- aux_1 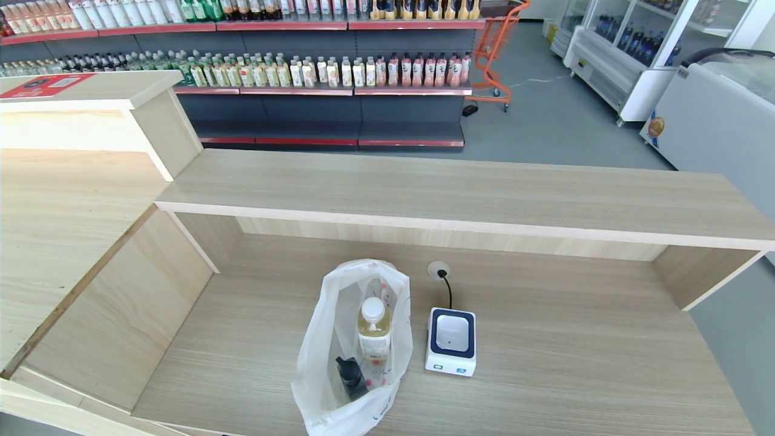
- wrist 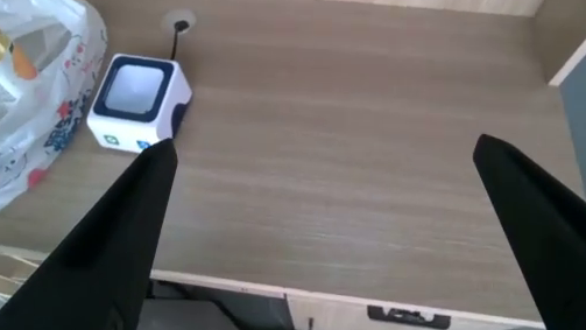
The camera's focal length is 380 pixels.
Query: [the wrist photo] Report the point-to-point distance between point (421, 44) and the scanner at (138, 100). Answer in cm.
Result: 41.8
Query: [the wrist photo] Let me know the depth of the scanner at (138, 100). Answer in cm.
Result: 47.2
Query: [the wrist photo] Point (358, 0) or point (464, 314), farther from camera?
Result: point (358, 0)
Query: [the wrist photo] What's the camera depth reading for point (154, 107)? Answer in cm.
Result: 46.9
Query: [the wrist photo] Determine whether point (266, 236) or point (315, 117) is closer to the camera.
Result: point (266, 236)
